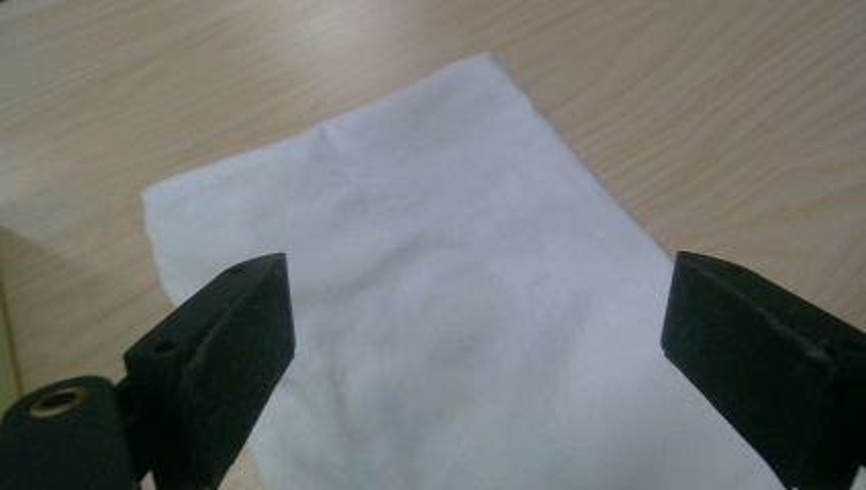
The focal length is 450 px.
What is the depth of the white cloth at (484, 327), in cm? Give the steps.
Real span: about 16.5 cm
Edges: (253, 442), (653, 244)
Apparent span = sqrt((653 - 253)^2 + (442 - 244)^2) = 446 px
Distance from the camera = focal length * real span / apparent span = 450 * 16.5 / 446 = 16.6 cm
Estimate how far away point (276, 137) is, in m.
0.216
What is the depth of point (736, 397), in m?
0.076
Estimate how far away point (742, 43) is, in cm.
23.9
